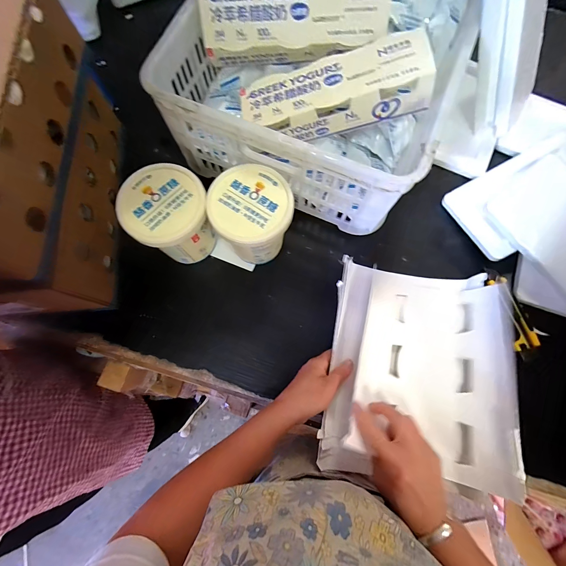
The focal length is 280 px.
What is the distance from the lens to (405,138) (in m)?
0.49

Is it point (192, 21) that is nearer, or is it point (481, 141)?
point (192, 21)

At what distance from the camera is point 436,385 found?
41.9 cm

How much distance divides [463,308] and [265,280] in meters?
0.33

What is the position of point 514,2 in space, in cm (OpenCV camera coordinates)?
(31.8, -38.5, 38.8)

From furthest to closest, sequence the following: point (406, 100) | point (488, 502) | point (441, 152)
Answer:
1. point (488, 502)
2. point (441, 152)
3. point (406, 100)

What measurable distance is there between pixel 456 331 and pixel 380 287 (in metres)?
0.13

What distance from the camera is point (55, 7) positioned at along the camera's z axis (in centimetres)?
36.7

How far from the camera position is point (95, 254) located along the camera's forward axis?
1.419 feet

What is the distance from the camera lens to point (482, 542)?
1.06m

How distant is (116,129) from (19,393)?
46.7cm

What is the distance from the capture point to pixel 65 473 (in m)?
0.47

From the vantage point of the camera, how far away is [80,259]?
39.8 centimetres

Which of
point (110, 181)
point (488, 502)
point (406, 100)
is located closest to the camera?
point (406, 100)

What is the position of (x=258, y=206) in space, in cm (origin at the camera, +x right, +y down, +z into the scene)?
(-3.4, -10.4, 38.5)

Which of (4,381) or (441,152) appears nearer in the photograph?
(4,381)

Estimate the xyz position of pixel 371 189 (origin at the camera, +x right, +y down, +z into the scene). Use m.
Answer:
(0.120, -0.128, 0.385)

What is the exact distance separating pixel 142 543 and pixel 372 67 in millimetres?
614

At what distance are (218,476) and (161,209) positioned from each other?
338 millimetres

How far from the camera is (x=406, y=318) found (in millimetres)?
470

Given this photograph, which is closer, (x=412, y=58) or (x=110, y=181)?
(x=412, y=58)

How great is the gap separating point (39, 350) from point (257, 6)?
0.64 meters

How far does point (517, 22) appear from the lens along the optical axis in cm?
40.5
